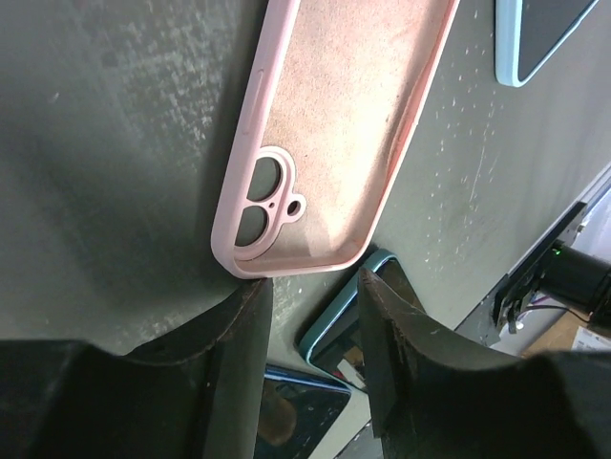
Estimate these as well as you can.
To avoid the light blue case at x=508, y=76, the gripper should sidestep left.
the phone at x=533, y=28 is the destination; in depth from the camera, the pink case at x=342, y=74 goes farther
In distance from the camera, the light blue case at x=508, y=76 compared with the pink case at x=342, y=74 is farther.
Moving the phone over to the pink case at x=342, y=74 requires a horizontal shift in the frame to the left.
